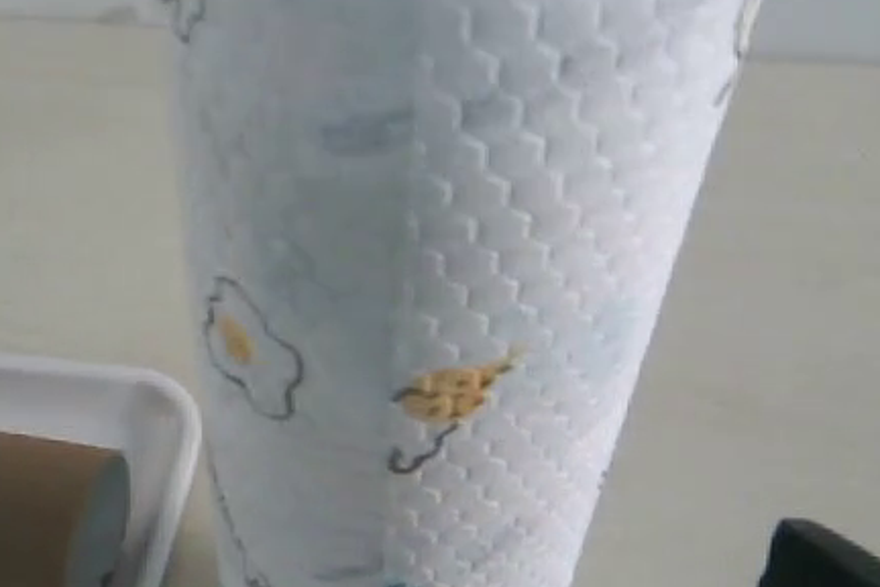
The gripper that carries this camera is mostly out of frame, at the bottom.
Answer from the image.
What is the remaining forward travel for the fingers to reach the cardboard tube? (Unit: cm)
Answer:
The forward offset of the cardboard tube from the gripper's fingertips along the tool axis is 14.1 centimeters.
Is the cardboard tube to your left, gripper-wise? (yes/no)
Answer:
Yes.
